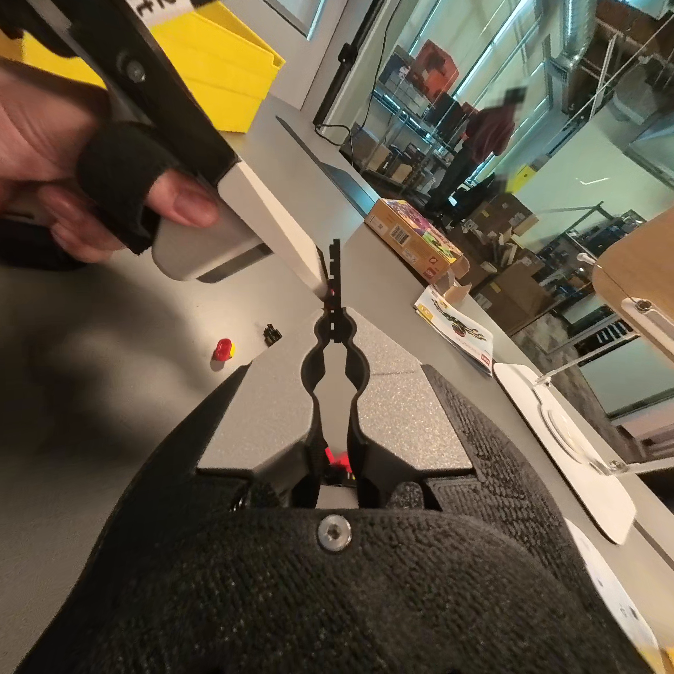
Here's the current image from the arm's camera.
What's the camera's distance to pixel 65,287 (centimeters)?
15.0 cm.
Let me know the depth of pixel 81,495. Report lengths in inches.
4.2 in.
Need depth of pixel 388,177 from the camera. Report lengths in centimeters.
392.3 cm.
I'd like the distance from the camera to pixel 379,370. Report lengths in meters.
0.094 m.
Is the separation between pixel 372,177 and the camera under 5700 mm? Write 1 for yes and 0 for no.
1
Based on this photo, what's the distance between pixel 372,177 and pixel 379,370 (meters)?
4.501 m.
